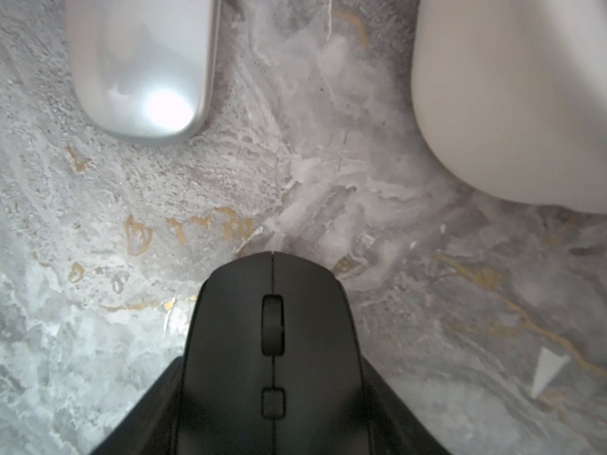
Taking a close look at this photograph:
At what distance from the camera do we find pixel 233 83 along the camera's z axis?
0.340 feet

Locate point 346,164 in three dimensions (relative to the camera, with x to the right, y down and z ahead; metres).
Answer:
(0.016, -0.024, 0.106)

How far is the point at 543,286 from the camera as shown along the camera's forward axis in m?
0.11

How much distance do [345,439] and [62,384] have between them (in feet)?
0.41

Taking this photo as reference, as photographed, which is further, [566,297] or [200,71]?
[566,297]

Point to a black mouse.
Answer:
(273, 315)

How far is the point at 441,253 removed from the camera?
108 millimetres

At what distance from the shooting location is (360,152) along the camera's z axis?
106 millimetres

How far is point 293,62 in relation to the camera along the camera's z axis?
4.12 inches

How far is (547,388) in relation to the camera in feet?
0.36

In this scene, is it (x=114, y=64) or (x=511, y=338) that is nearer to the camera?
(x=114, y=64)

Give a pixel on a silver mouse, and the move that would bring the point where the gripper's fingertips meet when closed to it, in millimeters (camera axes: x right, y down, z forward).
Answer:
(142, 67), offset (-47, -104, -10)

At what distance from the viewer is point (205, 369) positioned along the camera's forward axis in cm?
7.2

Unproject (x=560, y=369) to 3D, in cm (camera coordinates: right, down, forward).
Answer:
(9.5, 5.0, 11.0)

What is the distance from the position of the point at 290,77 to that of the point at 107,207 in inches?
3.76

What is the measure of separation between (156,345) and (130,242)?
0.144 ft

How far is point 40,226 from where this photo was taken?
0.334 feet

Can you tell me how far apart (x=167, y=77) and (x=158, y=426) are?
0.10m
